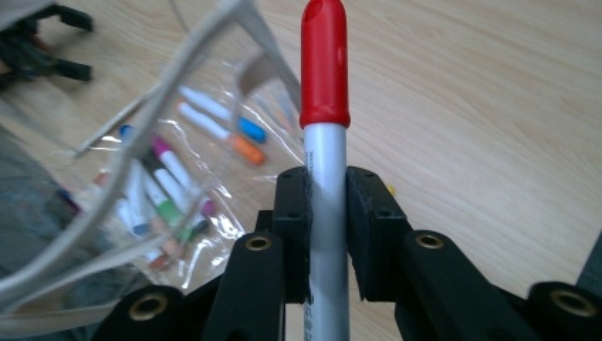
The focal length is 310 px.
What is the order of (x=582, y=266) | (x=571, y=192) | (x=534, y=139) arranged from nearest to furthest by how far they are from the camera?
(x=582, y=266) → (x=571, y=192) → (x=534, y=139)

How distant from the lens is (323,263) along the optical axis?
0.314 ft

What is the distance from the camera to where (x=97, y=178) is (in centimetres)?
35.7

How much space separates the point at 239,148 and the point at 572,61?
15.22 inches

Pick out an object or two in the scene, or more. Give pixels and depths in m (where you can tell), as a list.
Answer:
- pouch [128,176]
- marker [325,134]: 0.109 m

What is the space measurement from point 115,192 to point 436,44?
38.3 centimetres

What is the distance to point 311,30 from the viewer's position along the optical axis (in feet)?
0.379

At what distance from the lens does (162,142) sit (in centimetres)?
35.8

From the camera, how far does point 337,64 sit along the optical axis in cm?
11.2

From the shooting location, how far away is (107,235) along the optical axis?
1.079 feet

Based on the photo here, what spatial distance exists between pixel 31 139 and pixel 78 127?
0.205 feet

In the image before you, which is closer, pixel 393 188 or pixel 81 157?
pixel 393 188

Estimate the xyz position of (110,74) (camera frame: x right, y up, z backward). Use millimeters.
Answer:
(-261, 131, -420)

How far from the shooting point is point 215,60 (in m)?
0.406

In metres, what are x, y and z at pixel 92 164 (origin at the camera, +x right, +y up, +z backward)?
(-0.247, 0.007, -0.365)

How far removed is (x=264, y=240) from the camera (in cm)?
7.3

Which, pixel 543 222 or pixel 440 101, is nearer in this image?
pixel 543 222

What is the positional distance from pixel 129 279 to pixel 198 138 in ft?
0.541
